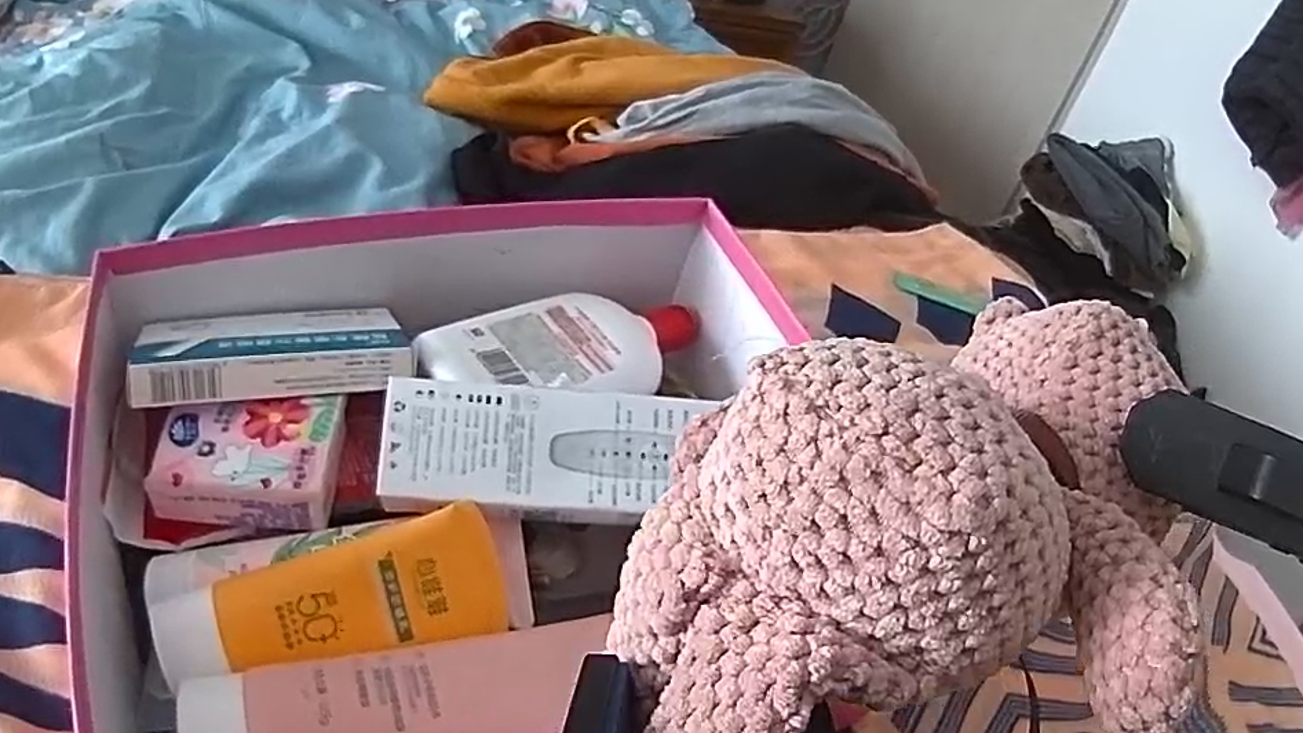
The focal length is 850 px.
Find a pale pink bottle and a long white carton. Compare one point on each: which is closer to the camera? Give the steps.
Pale pink bottle: pixel (372, 722), depth ~ 23.6 cm
Long white carton: pixel (537, 449), depth ~ 30.3 cm
Compare the depths: 23.6 < 30.3
Closer: pale pink bottle
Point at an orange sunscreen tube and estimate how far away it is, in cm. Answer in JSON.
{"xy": [345, 598], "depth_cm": 26.5}
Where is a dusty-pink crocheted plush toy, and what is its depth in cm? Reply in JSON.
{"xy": [840, 543], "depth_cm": 9.9}
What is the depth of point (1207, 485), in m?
0.13
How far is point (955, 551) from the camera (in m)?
0.10
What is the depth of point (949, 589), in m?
0.10
